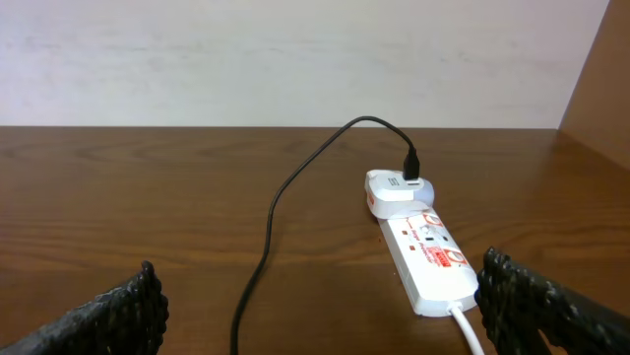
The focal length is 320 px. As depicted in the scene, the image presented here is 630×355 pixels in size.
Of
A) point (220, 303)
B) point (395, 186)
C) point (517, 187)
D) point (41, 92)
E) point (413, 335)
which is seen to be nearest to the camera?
point (413, 335)

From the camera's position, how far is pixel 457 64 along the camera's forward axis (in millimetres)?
576

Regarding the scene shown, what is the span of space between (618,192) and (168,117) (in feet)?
2.396

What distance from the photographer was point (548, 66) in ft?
1.927

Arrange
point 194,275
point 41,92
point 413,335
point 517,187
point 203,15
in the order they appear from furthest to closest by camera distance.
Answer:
point 41,92, point 203,15, point 517,187, point 194,275, point 413,335

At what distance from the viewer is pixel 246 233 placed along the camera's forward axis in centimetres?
35.7

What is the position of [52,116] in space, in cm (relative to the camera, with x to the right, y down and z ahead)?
(-47.3, -10.8, 57.7)

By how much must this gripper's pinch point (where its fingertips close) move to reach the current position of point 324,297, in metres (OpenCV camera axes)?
(0.011, 0.074, 0.193)

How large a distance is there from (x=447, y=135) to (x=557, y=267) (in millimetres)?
328

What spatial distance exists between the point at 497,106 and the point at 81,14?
29.45 inches

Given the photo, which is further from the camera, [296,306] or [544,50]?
[544,50]

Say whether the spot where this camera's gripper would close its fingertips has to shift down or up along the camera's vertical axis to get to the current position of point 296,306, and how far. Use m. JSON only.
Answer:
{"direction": "down", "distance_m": 0.079}

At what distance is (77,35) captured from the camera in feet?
1.678

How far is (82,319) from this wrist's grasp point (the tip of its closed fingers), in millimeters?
56

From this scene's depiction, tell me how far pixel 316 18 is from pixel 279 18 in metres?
0.061

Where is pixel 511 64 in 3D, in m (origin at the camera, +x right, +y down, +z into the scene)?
(0.366, -0.205, 0.582)

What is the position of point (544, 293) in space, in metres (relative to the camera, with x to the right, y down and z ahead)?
(0.051, 0.026, 0.070)

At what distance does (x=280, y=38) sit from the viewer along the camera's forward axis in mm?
536

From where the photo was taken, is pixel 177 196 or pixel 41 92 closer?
pixel 177 196

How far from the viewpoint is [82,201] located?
1.302 ft

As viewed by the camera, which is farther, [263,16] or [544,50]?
[544,50]

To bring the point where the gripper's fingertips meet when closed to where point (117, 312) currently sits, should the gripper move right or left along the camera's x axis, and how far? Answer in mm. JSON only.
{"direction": "left", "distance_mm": 47}

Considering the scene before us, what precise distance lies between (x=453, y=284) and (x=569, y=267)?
0.508 feet

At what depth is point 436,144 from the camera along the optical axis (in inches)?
22.45

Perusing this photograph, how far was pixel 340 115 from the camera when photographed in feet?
2.014

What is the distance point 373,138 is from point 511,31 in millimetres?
300

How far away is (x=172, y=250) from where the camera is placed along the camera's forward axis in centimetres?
33.0
